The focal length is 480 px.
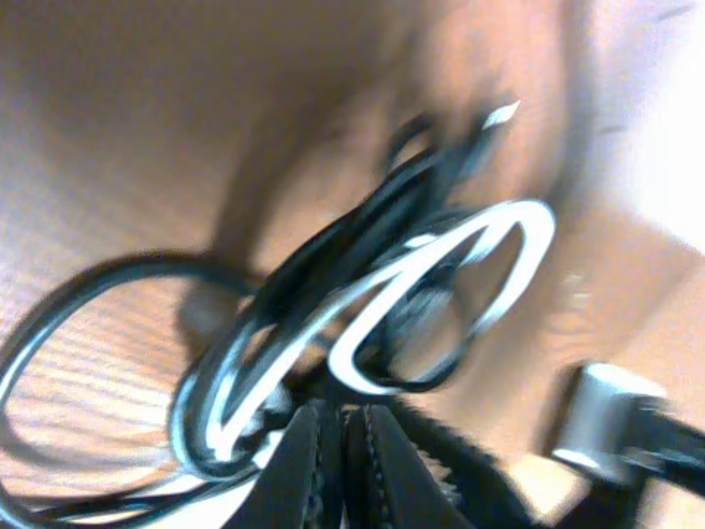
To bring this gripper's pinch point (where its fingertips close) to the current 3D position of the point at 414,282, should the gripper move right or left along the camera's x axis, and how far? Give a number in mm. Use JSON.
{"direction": "right", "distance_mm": 27}

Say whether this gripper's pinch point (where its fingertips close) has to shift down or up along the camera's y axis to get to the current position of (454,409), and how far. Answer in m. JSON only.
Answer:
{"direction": "down", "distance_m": 0.079}

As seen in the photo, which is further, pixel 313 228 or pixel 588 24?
pixel 588 24

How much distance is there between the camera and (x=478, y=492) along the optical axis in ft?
0.528

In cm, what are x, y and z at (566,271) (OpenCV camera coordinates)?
(15.4, 0.5, 34.7)

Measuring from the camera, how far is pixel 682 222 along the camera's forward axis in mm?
515

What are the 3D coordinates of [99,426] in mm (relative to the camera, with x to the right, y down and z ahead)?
(-76, 49, 140)

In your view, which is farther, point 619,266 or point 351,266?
point 619,266

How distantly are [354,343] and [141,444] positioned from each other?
8.1 cm

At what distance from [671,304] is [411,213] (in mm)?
841

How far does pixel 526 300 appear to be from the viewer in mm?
326

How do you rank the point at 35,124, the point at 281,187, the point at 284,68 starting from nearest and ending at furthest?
the point at 35,124
the point at 284,68
the point at 281,187

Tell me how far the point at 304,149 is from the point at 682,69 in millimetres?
250

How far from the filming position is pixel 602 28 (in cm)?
18.8

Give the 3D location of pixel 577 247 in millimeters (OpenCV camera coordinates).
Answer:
(155, -12, 331)

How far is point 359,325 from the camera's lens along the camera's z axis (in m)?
0.177

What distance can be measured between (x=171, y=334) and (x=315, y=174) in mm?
62

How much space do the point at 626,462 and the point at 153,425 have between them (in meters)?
0.162

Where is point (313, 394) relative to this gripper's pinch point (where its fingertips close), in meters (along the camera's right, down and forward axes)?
(-0.013, 0.018, 0.096)

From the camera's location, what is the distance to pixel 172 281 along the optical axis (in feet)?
0.414

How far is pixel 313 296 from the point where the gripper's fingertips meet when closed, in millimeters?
49

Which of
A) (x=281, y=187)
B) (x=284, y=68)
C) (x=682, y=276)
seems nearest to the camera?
(x=284, y=68)

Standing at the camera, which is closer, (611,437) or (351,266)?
(351,266)

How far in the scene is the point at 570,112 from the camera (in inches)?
8.32

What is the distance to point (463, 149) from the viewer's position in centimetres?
17.5

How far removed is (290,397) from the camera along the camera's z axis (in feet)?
0.599

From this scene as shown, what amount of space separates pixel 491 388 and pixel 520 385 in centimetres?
8.6
